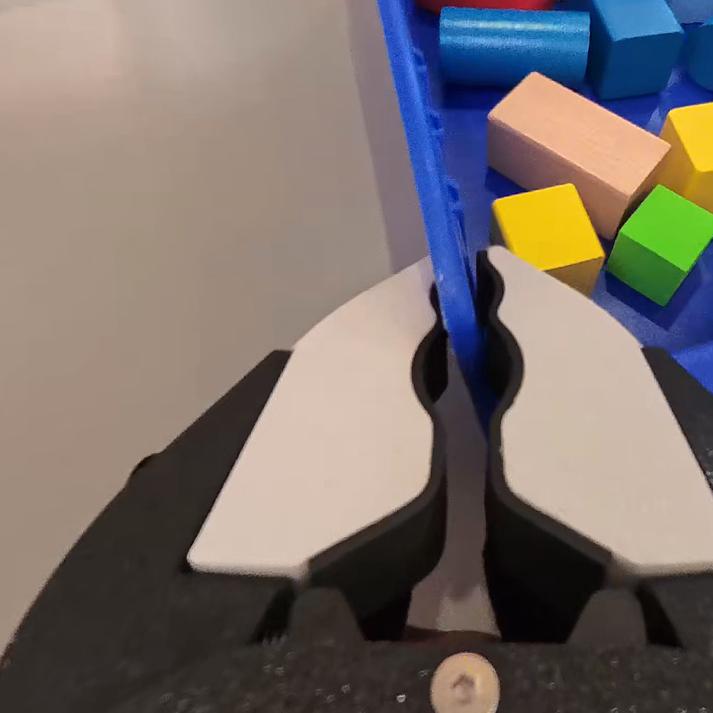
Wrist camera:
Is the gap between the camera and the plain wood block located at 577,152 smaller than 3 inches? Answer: No
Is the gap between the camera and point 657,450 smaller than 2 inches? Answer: No
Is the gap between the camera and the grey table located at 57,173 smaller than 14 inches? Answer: Yes
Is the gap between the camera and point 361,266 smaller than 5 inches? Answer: No
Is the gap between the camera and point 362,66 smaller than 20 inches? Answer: Yes
